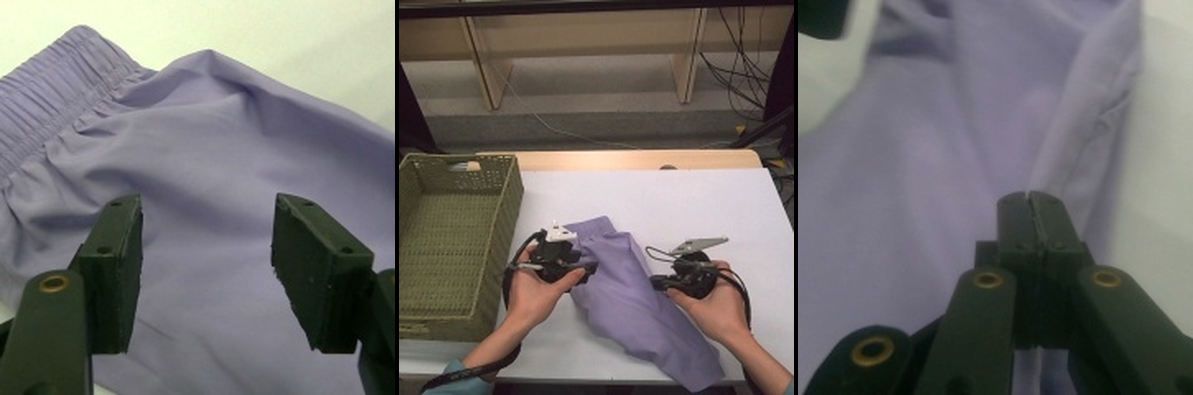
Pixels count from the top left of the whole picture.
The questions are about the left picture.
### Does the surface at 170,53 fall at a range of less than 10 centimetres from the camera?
No.

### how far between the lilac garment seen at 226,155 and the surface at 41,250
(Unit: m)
0.10 metres.

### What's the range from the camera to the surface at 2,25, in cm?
23 centimetres.

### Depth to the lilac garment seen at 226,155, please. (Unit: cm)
19 centimetres.

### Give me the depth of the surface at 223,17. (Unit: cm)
28 centimetres.

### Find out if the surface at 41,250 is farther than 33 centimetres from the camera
No.

